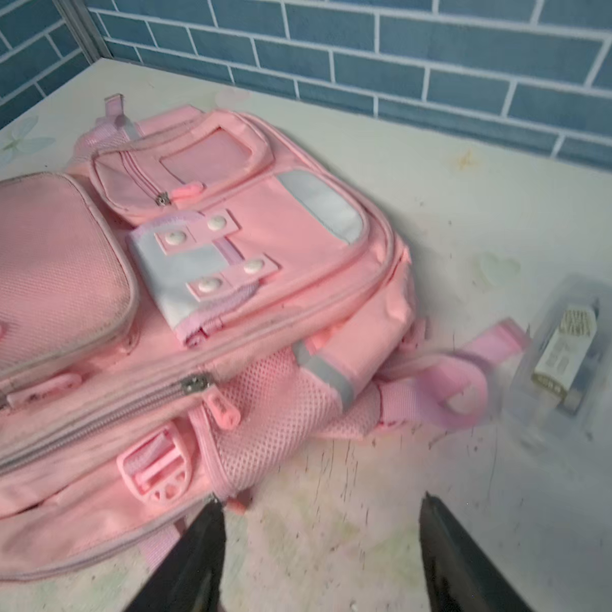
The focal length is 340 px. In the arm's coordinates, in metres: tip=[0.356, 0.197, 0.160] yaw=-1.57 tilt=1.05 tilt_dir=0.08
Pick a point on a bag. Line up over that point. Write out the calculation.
Bag: pixel (96, 336)
Going straight down, the gripper lands at: (345, 541)
Offset right in the image ≈ -0.127 m
Offset up in the image ≈ 0.089 m
Image right, in the arm's axes = (cos(yaw), sin(yaw)) = (cos(-1.57), sin(-1.57)) = (0.001, -1.000)
Image up, in the arm's axes = (-sin(yaw), cos(yaw)) = (1.000, 0.001)
Move = offset right × image right + offset up × image up = -0.127 × (0.001, -1.000) + 0.089 × (1.000, 0.001) = (0.089, 0.127) m
Target = tip + move = (0.356, 0.197) + (0.089, 0.127) = (0.445, 0.324) m
Length of the move = √(0.089² + 0.127²) = 0.155 m
Lined up before moving (within 0.02 m)? 0.155 ≥ 0.02, so no
